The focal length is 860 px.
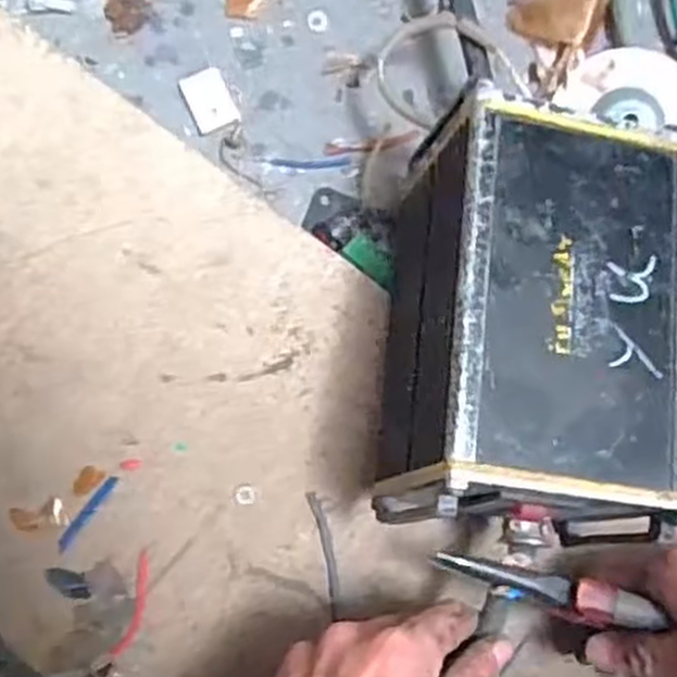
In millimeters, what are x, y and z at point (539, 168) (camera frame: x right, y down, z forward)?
(78, -65, 344)

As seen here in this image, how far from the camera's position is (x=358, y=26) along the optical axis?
0.452m

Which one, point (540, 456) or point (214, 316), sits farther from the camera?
point (214, 316)

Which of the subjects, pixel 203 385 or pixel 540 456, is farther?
pixel 203 385

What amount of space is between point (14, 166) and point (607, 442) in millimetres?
299

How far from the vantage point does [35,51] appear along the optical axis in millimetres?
414

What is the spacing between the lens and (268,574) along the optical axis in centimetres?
41.6

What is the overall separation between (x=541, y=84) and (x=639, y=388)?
0.636 ft

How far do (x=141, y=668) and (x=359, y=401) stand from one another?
0.173 m

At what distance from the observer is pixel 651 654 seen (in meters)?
0.354

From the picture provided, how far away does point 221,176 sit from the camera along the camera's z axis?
421 millimetres

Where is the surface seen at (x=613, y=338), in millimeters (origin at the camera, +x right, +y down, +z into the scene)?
(106, 1, 334)

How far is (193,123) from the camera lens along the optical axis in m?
0.443

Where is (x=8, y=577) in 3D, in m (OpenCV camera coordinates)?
(-0.164, 0.119, 0.415)

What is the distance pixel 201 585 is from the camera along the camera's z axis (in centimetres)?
41.4

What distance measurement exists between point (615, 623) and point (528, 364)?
0.424 ft

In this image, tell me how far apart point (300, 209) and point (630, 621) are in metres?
0.251

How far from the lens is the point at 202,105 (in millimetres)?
444

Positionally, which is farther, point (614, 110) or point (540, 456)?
point (614, 110)

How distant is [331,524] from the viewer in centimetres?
42.2

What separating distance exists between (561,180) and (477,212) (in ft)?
0.131
